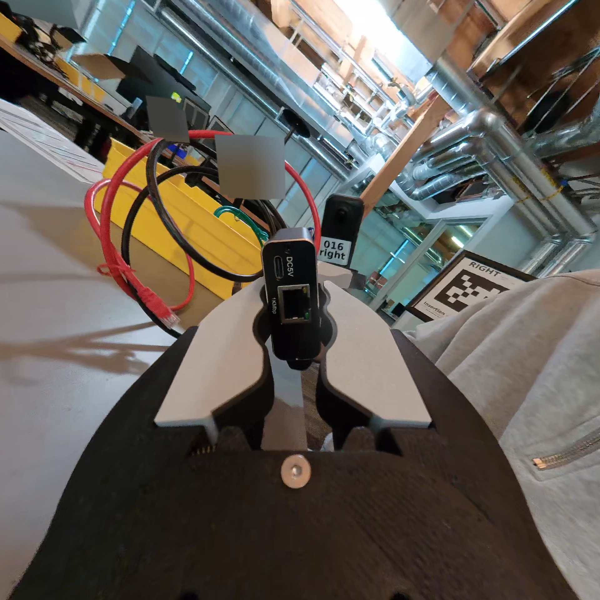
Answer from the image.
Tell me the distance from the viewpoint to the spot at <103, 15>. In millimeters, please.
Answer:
4910 mm
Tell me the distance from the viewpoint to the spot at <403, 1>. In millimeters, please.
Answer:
1935 mm
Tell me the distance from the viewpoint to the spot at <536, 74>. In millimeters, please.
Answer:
2411 mm
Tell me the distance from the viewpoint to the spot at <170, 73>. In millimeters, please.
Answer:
4712 mm
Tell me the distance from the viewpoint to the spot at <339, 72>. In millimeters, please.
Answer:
3765 mm
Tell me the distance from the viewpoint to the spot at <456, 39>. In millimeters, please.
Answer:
2464 mm
